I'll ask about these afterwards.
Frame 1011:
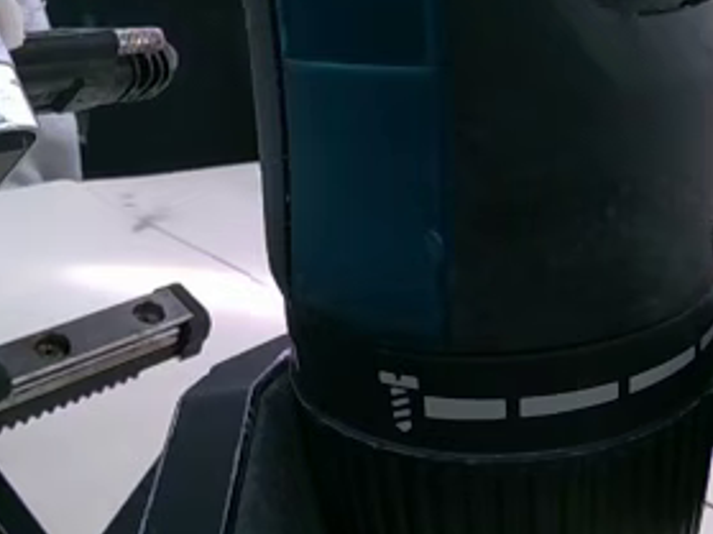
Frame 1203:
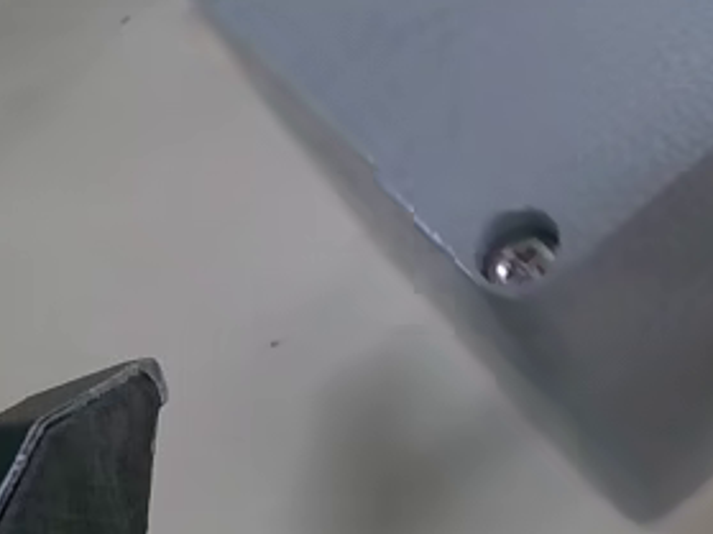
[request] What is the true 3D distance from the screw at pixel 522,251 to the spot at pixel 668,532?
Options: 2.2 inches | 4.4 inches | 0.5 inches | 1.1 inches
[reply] 2.2 inches
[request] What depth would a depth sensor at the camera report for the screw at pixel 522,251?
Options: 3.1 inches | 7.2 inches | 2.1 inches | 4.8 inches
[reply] 3.1 inches
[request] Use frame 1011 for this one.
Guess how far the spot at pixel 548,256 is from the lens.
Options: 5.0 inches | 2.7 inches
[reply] 2.7 inches
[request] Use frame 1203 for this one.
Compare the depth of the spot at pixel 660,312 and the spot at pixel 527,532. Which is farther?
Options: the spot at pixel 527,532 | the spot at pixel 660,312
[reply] the spot at pixel 527,532
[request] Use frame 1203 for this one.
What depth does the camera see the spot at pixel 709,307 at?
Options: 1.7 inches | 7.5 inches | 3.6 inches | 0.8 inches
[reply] 3.6 inches
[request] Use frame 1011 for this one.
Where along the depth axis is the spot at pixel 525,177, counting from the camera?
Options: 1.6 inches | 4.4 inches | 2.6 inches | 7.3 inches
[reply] 2.6 inches
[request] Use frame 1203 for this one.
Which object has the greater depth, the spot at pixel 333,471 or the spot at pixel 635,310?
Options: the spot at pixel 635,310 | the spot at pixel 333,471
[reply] the spot at pixel 333,471
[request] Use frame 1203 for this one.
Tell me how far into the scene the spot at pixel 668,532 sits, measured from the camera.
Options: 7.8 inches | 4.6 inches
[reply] 4.6 inches
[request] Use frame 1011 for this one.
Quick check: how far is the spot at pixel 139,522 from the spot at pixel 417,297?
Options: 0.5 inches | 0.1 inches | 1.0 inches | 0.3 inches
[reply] 1.0 inches
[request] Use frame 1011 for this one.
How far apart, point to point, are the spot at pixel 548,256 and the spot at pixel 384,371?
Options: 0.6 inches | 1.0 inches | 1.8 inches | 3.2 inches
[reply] 0.6 inches
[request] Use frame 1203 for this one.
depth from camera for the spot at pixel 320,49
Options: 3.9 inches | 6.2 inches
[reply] 3.9 inches
